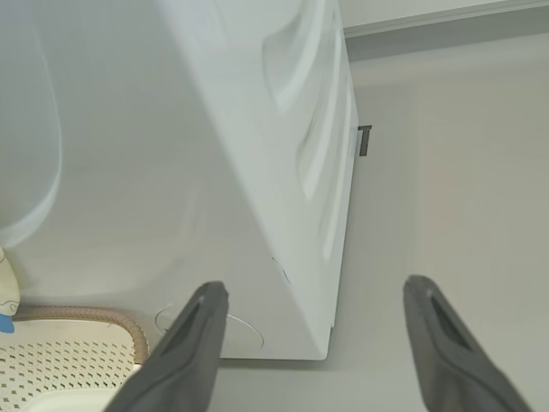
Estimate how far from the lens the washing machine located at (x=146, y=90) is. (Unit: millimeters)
240 mm
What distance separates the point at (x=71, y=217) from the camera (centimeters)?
33.6 cm
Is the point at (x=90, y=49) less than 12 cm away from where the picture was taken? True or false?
false
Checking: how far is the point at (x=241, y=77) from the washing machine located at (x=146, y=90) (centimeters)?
6.6 cm
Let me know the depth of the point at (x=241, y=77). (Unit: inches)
11.1 in
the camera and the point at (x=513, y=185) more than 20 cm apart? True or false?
true
